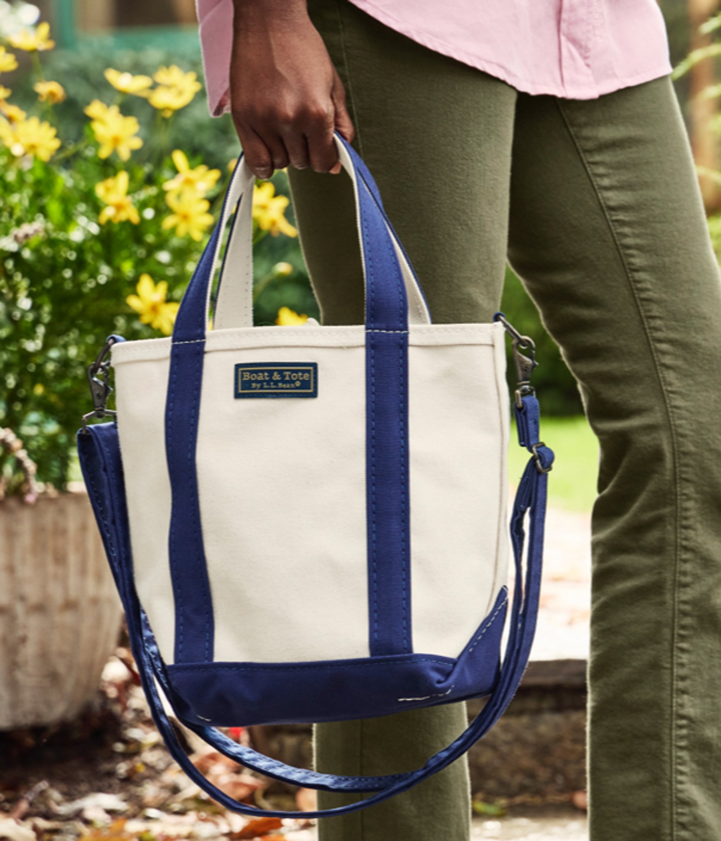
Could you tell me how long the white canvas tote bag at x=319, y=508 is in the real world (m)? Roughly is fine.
0.45

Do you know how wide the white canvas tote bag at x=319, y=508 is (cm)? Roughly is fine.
31

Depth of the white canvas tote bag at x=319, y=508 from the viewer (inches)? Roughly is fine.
42

